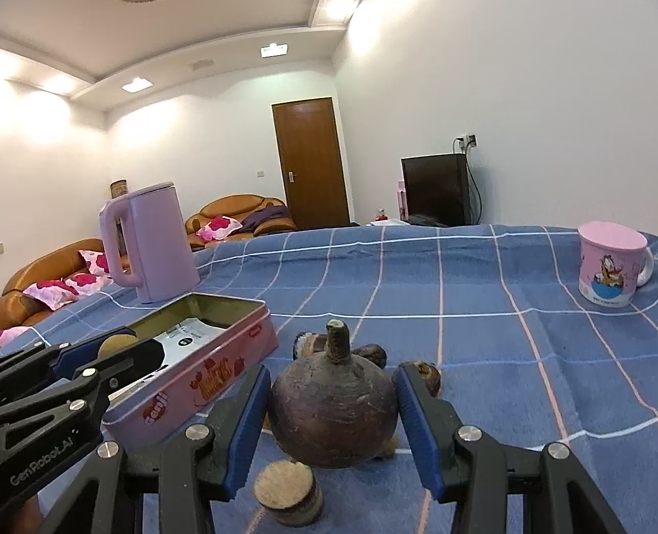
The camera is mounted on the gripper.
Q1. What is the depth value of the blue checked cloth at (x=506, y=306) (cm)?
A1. 31.6

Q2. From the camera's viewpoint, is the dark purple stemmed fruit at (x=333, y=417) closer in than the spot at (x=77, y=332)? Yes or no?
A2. Yes

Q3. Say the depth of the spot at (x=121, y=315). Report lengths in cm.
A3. 47.3

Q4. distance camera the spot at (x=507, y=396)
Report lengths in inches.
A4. 7.3

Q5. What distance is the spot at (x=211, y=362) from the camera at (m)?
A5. 0.244

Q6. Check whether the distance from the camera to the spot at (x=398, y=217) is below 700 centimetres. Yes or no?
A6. Yes

